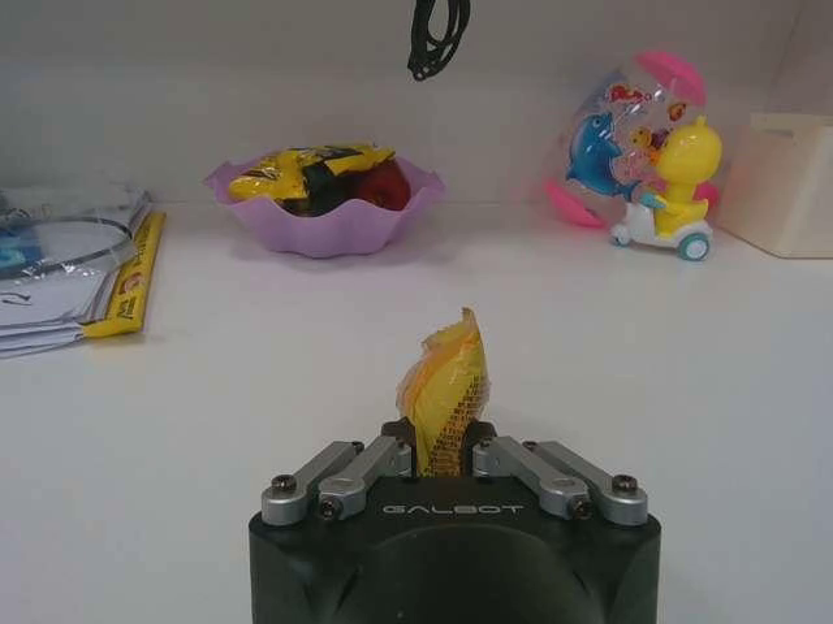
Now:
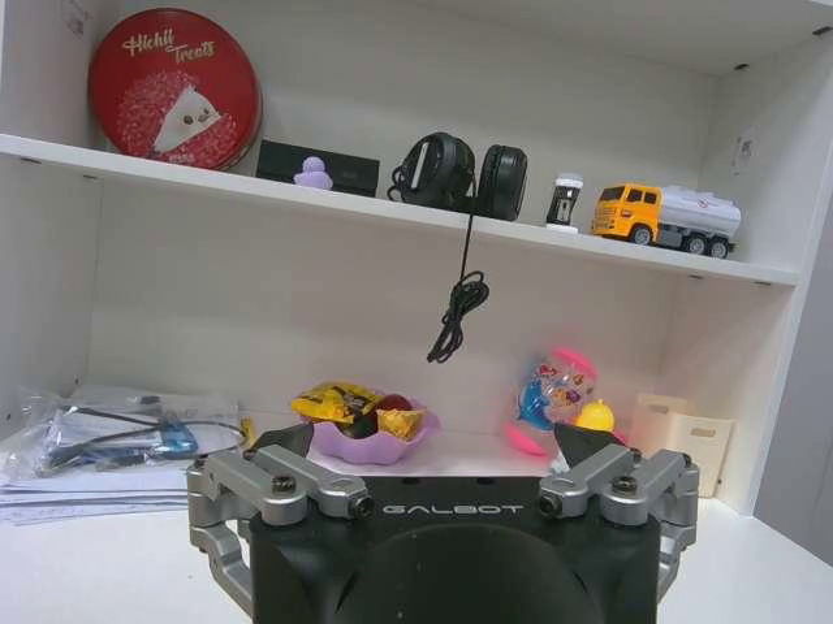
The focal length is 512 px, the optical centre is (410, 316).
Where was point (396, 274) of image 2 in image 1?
out of view
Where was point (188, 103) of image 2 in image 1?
out of view
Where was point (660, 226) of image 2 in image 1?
out of view
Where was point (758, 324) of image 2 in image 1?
out of view
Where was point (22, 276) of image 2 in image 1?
out of view
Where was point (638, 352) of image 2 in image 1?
[746, 52]
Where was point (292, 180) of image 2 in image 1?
out of view
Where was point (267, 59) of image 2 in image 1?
out of view
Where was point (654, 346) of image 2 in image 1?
[774, 38]
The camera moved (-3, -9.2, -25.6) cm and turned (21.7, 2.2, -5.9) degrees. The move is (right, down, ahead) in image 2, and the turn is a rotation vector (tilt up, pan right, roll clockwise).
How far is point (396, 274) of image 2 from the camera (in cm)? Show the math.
In image 1: out of view, so can't triangulate
Estimated depth ≈ 83.4 cm
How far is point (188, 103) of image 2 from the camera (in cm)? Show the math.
In image 1: out of view, so can't triangulate
Estimated depth ≈ 68.2 cm
